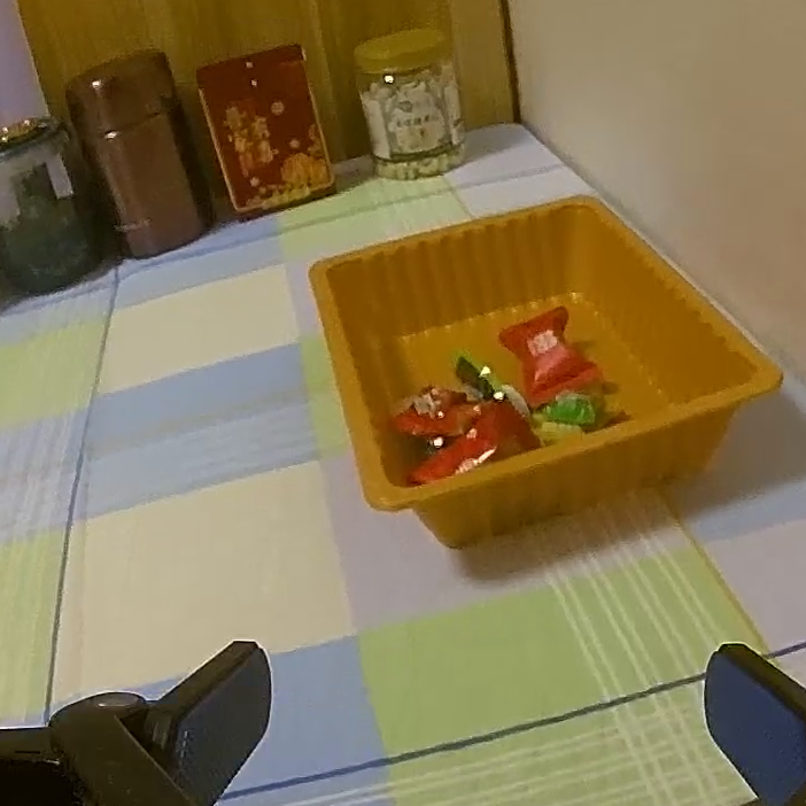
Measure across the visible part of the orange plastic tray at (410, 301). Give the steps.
Real span ≈ 21.2 cm
Opposite edges: (344, 416), (718, 313)
Apparent span = sqrt((718 - 344)^2 + (416 - 313)^2) = 388 px
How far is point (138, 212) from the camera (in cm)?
77.4
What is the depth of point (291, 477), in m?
0.509
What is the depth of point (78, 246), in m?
0.776
